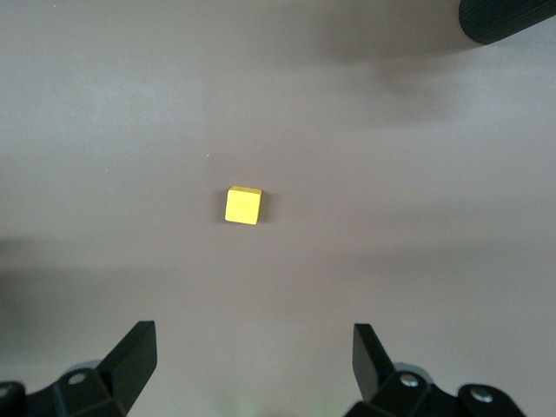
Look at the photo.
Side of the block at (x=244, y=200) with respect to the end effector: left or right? Left
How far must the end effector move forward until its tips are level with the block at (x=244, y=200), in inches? Roughly 14.4 inches
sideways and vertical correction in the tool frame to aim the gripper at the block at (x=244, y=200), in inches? 1.6 inches to the left; 1.3 inches up
